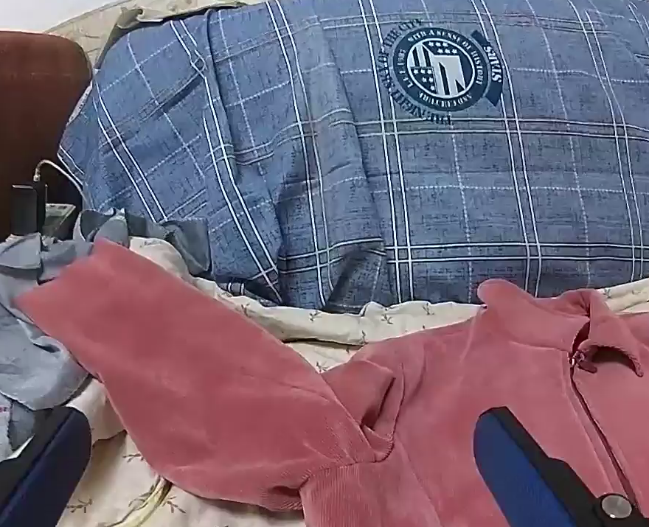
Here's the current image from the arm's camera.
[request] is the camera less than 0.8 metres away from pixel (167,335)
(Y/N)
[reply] Y
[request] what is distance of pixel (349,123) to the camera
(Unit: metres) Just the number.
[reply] 0.517
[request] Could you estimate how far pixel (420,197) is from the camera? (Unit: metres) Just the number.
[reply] 0.526
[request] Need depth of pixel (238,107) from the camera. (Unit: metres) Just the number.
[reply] 0.566
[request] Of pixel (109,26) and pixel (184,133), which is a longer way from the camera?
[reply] pixel (109,26)
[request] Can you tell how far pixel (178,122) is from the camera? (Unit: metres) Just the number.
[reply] 0.585
